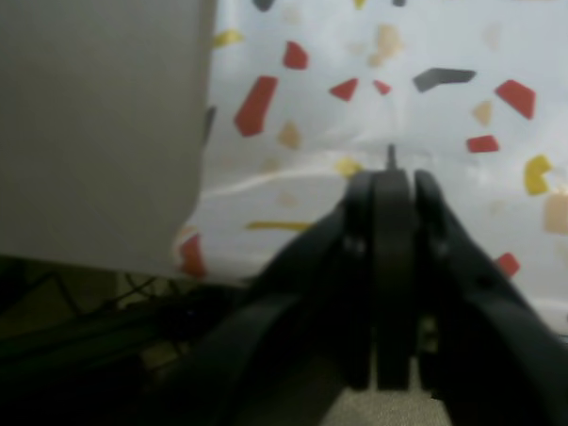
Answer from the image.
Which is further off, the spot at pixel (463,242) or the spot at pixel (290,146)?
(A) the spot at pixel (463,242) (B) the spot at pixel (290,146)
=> (B) the spot at pixel (290,146)
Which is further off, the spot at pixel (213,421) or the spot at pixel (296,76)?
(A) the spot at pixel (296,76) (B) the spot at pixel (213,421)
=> (A) the spot at pixel (296,76)
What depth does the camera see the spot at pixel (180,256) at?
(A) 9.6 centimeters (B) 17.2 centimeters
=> (B) 17.2 centimeters
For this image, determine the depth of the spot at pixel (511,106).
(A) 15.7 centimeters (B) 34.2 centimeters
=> (A) 15.7 centimeters
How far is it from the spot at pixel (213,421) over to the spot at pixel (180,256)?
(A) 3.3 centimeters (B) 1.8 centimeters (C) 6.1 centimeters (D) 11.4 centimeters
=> (D) 11.4 centimeters
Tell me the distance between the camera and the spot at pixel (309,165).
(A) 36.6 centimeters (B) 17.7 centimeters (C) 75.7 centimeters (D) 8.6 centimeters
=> (B) 17.7 centimeters
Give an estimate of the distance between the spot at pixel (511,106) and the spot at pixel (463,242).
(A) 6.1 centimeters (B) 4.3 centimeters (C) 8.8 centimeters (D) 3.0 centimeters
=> (C) 8.8 centimeters
